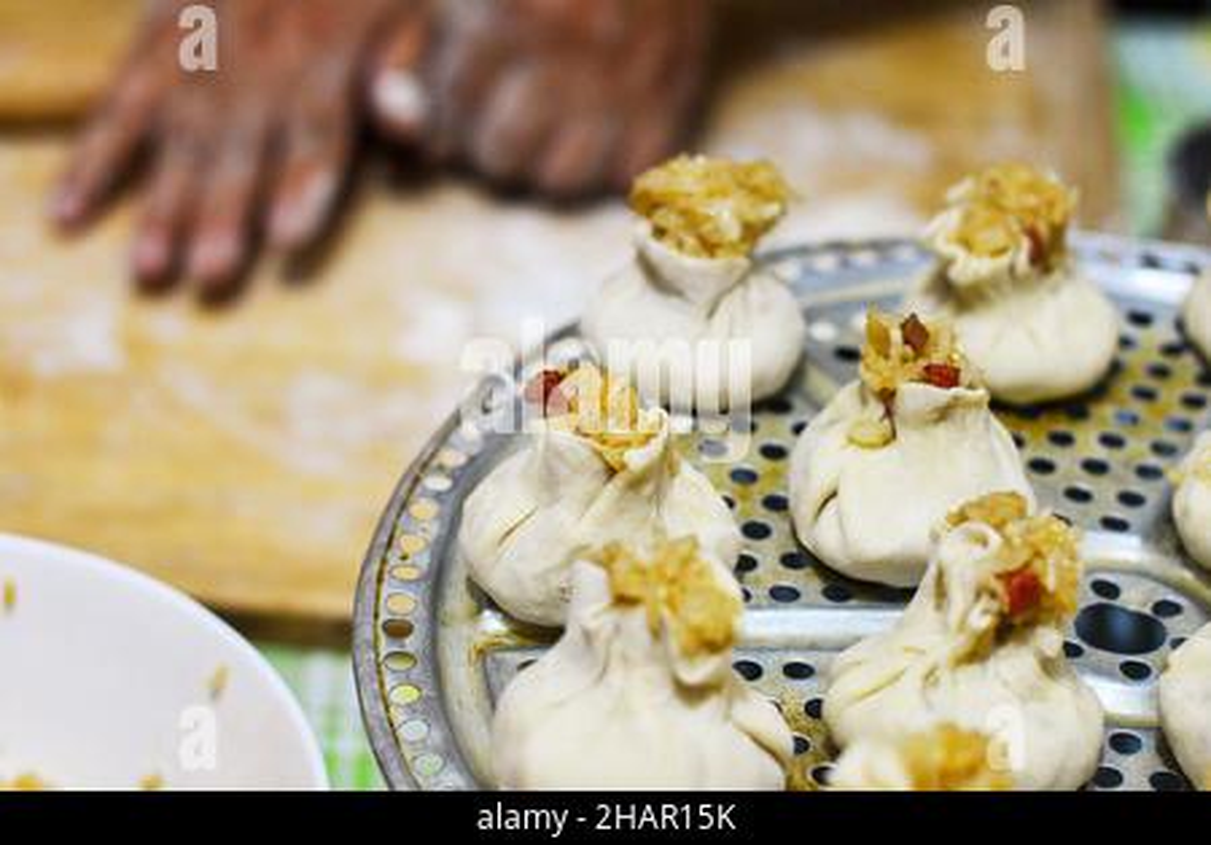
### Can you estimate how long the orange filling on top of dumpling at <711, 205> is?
~3.5 centimeters

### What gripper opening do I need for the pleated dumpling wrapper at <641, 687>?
~4.8 centimeters

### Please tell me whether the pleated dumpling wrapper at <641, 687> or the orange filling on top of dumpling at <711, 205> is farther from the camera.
the orange filling on top of dumpling

